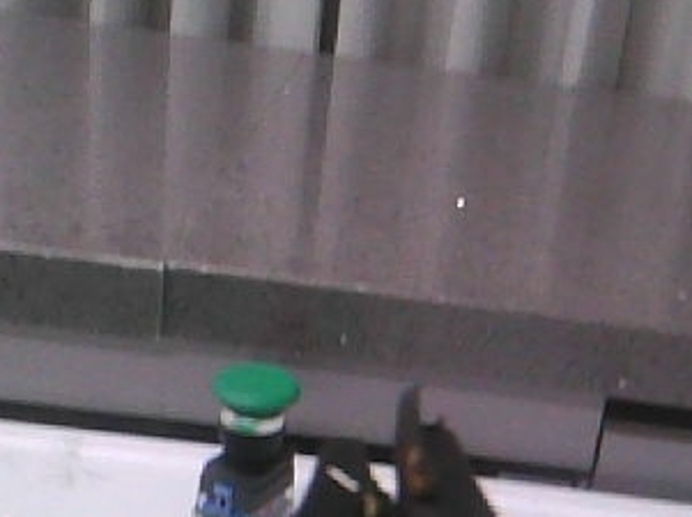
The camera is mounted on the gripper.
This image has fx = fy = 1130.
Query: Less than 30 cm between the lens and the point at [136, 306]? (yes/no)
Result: no
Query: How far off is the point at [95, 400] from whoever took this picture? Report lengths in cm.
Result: 58.8 cm from the camera.
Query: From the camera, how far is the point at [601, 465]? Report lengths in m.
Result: It's 0.589 m away.
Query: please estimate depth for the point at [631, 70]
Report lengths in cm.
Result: It's about 117.6 cm away.
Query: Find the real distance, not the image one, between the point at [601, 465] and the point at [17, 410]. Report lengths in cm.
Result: Approximately 30.3 cm.
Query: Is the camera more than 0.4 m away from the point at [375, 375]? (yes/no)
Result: yes
